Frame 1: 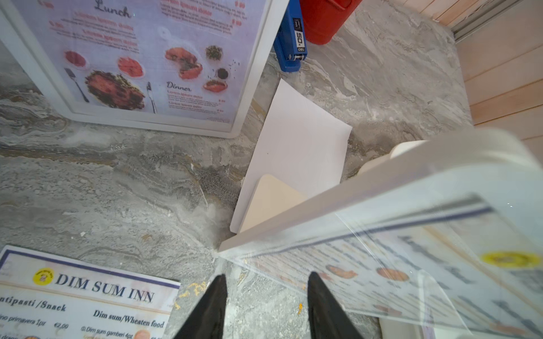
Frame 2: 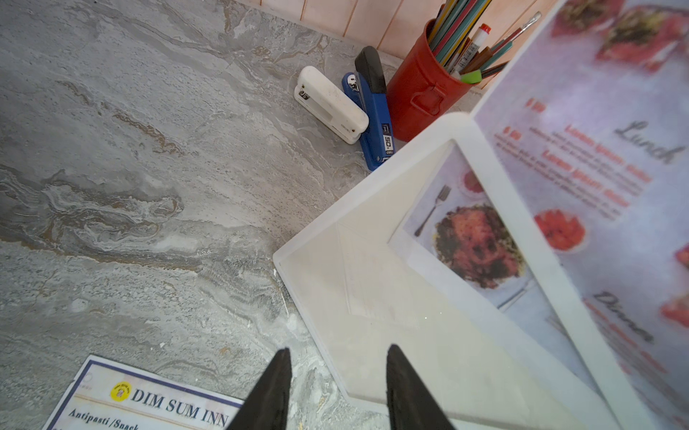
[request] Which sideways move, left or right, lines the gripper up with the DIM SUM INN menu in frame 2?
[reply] right
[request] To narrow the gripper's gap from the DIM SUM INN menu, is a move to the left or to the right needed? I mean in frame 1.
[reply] left
